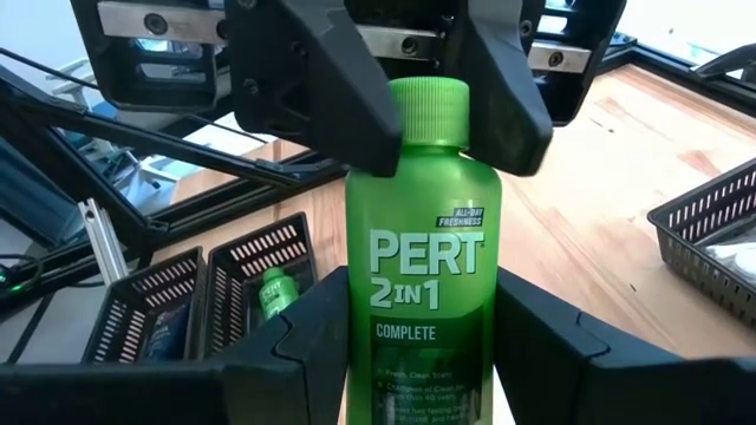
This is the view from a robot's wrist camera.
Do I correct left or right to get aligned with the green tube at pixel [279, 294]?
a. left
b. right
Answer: a. left
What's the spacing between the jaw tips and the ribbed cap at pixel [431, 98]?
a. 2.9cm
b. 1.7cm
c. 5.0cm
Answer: c. 5.0cm
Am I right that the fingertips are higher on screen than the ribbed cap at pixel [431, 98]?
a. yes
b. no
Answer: b. no
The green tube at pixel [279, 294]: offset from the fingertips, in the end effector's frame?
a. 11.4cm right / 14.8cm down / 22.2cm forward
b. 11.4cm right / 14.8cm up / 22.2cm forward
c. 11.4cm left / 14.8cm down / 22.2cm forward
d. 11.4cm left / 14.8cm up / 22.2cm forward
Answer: c. 11.4cm left / 14.8cm down / 22.2cm forward
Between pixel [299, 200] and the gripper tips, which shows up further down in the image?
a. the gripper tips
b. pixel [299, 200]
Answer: a. the gripper tips
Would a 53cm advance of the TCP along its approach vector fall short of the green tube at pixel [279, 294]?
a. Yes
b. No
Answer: b. No
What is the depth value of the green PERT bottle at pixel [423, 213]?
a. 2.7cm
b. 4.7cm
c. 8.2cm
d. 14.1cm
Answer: c. 8.2cm
